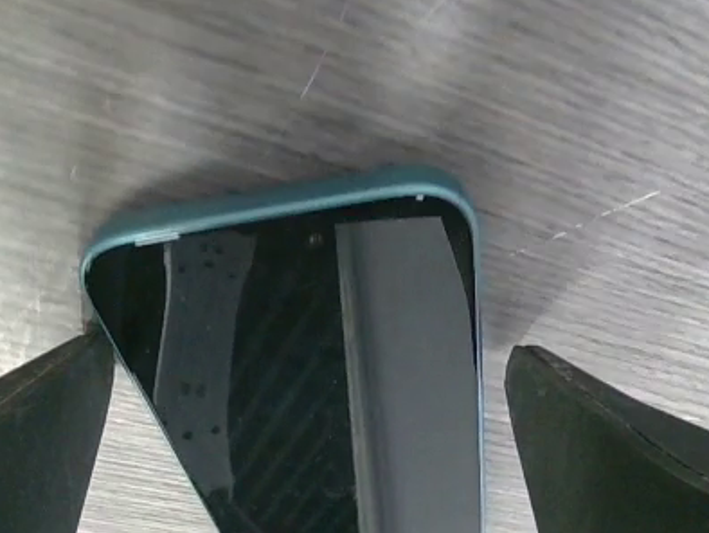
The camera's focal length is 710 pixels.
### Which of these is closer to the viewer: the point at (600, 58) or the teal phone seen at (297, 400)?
point at (600, 58)

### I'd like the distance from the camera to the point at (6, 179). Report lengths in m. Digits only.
0.118

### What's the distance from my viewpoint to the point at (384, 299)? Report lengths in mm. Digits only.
136

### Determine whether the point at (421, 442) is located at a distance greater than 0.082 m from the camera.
Yes

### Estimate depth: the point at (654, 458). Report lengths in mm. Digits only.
87

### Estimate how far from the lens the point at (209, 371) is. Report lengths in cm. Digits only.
14.5

